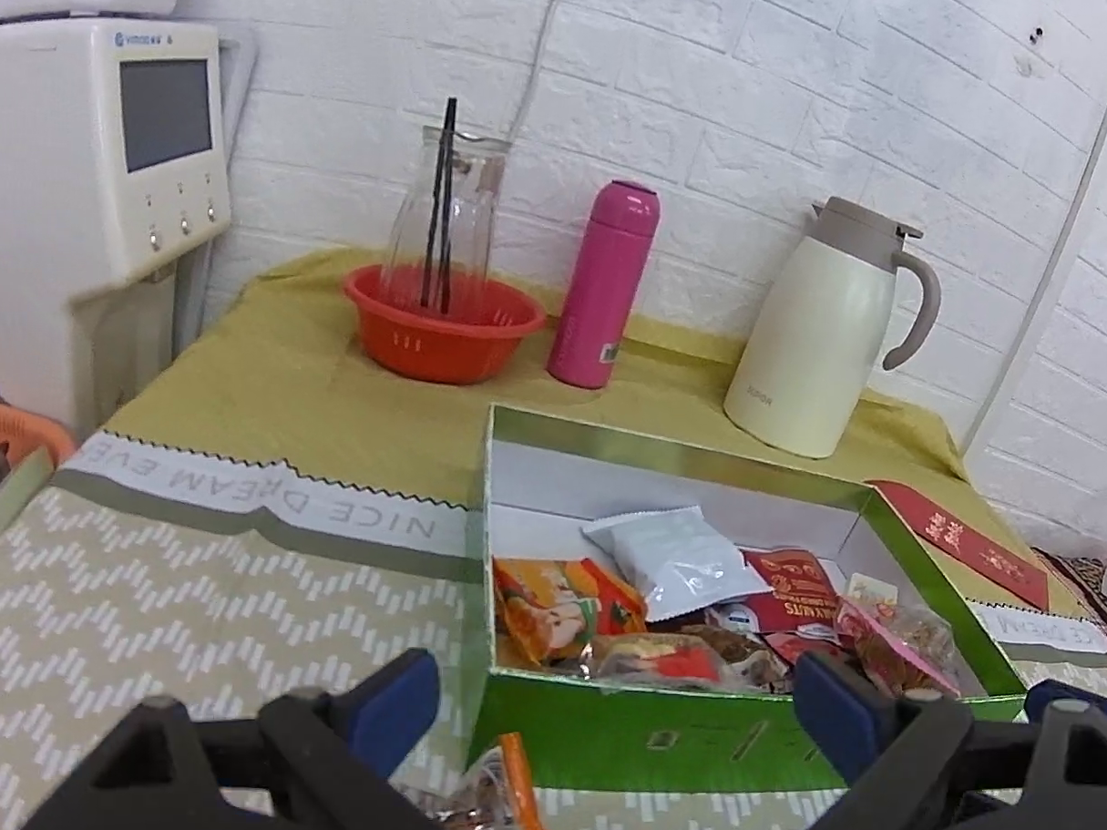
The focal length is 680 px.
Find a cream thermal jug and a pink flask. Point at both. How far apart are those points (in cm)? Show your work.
Cream thermal jug: pixel (828, 325), depth ≈ 62.8 cm
Pink flask: pixel (603, 284), depth ≈ 61.1 cm
Offset in the image plane ≈ 22.0 cm
Depth offset = 62.8 − 61.1 = 1.7 cm
Straight-line distance = √(offset in the image plane² + depth offset²) = √(22.0² + 1.7²) = 22.1 cm
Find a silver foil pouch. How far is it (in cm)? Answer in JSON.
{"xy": [674, 558], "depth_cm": 37.2}
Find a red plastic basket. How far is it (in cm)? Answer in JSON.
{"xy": [445, 336], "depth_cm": 52.0}
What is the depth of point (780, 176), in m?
0.656
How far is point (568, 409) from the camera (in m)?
0.604
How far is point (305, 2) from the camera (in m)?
0.486
